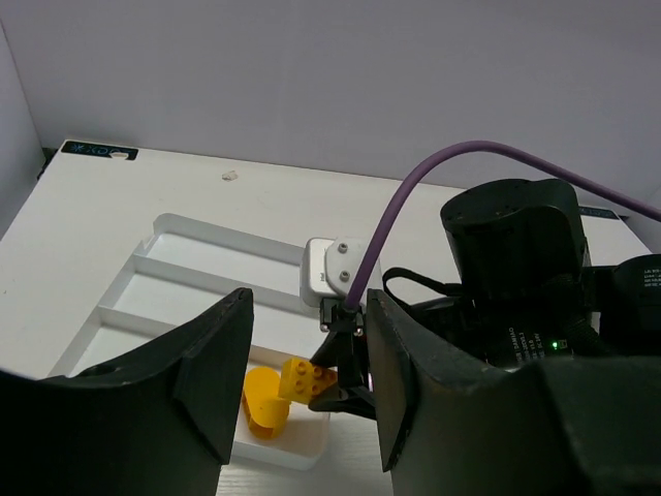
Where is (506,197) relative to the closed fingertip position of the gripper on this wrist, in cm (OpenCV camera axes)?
(10.6, -4.6, 7.2)

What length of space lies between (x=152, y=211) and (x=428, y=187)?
0.498m

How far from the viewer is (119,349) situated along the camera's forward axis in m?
0.430

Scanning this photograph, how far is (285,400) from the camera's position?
391 millimetres

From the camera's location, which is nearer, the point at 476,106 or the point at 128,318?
the point at 128,318

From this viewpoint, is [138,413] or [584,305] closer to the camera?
[138,413]

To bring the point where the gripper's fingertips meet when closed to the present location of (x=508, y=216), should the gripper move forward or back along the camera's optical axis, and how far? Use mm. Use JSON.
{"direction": "forward", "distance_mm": 57}

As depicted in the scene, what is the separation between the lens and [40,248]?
497mm

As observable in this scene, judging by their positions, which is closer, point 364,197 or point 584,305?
point 584,305

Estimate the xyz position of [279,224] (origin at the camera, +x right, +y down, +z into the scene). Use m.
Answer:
(-0.066, -0.042, 0.623)

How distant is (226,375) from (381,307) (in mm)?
48

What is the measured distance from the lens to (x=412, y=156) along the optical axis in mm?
744

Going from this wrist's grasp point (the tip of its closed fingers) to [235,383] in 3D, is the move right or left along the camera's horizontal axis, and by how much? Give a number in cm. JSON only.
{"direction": "left", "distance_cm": 2.1}

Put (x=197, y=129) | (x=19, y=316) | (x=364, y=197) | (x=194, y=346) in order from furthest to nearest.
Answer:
(x=364, y=197) > (x=197, y=129) > (x=19, y=316) > (x=194, y=346)

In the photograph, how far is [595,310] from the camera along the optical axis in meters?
0.231

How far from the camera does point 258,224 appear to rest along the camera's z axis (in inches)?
24.14

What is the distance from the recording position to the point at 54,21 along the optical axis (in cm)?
53.3

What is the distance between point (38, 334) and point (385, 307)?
0.445 metres

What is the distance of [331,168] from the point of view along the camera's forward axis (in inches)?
29.48

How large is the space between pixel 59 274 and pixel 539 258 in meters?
0.504

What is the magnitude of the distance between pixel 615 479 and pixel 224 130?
704mm

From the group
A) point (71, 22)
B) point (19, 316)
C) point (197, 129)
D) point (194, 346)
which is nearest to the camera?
point (194, 346)

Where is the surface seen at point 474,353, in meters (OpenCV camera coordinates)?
(0.094, 0.063, 0.249)

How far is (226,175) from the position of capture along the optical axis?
0.679m

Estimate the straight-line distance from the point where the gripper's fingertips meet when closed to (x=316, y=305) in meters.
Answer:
0.078

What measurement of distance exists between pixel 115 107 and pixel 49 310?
1.119 ft

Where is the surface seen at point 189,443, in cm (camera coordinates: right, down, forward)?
(-2.7, 4.0, 8.3)
